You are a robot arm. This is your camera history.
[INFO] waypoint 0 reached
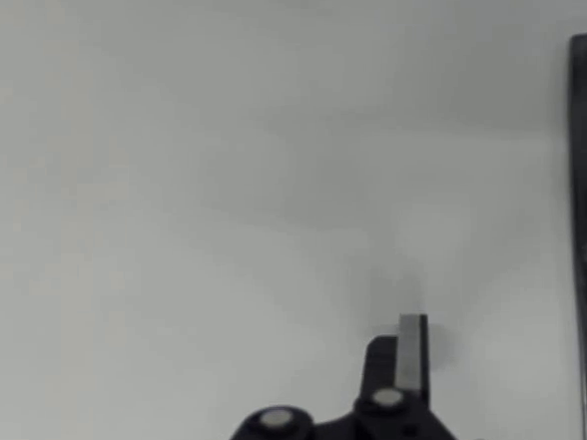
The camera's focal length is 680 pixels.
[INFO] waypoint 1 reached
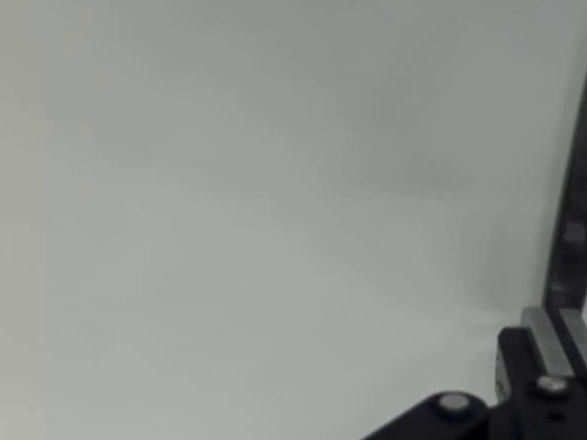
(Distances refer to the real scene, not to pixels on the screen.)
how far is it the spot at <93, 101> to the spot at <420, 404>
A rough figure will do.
Roughly 4 inches in a straight line.
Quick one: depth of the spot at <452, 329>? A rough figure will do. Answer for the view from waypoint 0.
It's 6 inches away.
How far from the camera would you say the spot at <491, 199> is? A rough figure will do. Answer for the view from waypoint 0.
It's about 6 inches away.
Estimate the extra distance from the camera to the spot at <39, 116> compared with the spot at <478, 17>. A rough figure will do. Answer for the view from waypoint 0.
It's 1 inch deeper.
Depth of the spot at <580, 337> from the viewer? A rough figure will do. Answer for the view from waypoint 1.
The camera is 5 inches from the spot at <580, 337>.
